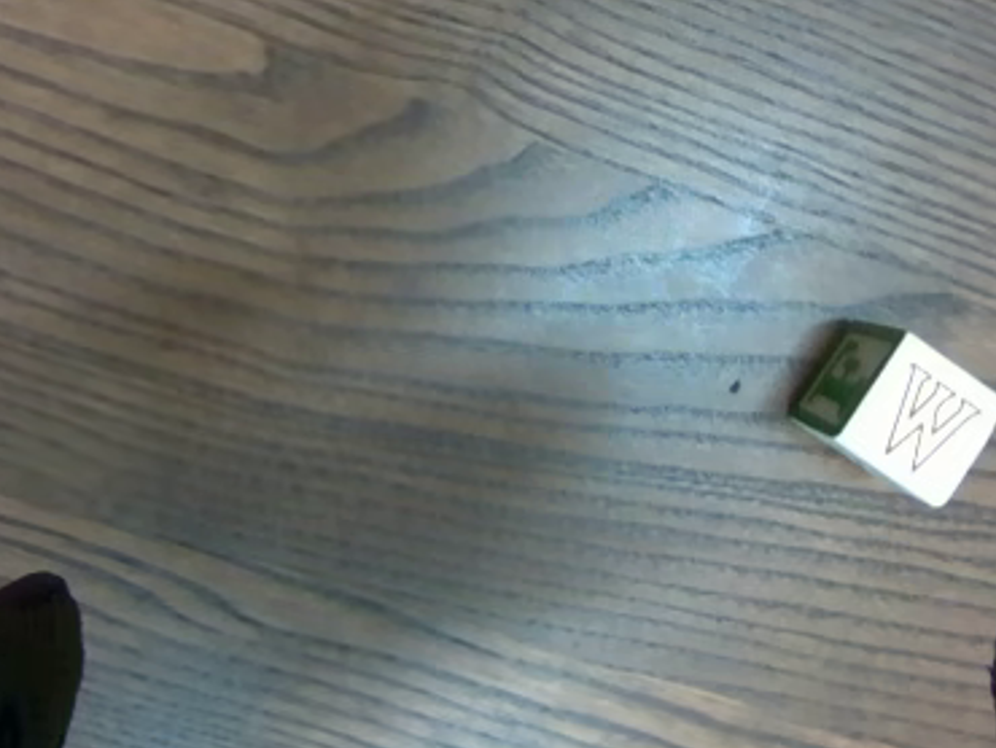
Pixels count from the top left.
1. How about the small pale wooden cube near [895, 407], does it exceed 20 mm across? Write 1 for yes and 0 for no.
1
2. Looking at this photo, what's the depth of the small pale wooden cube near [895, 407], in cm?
19.5 cm.
